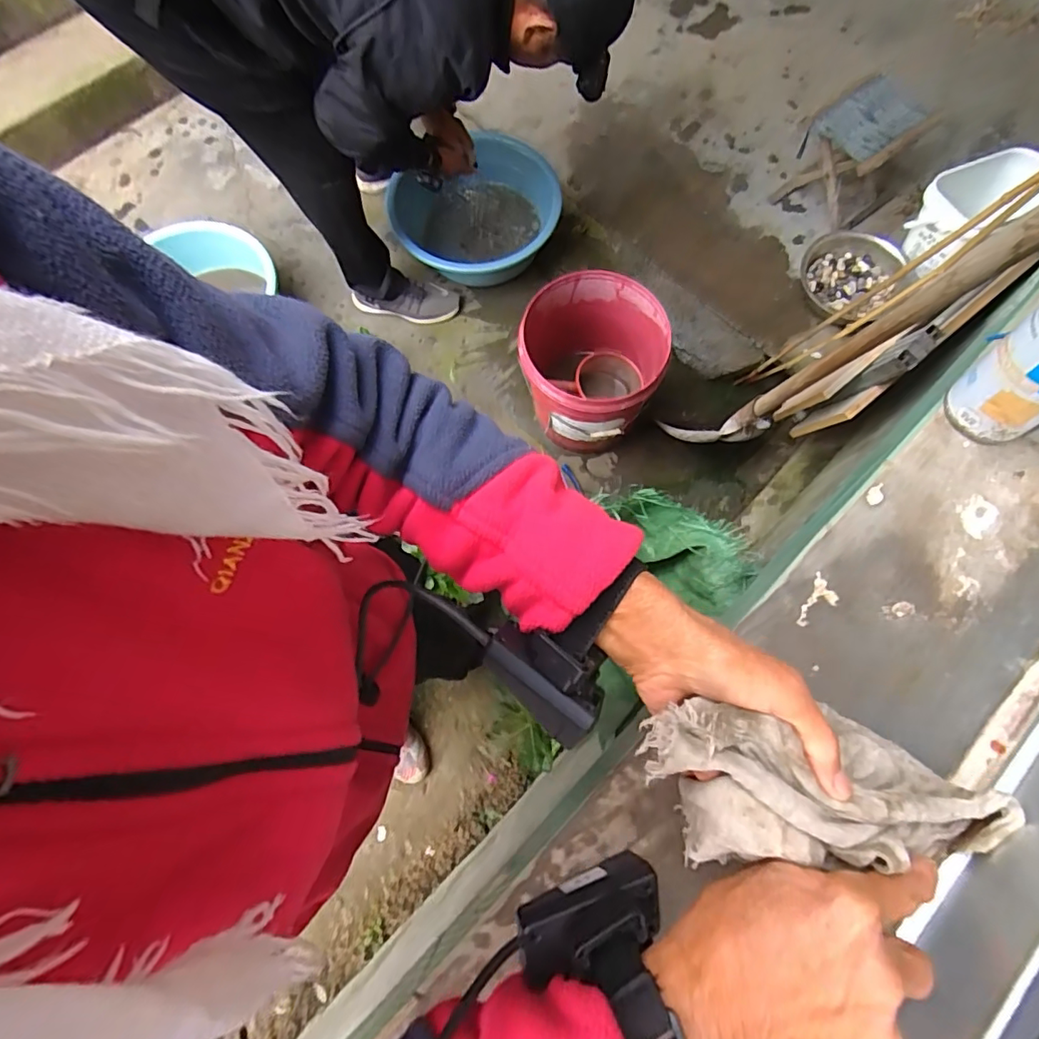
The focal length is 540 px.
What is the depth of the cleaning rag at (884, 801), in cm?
28.1
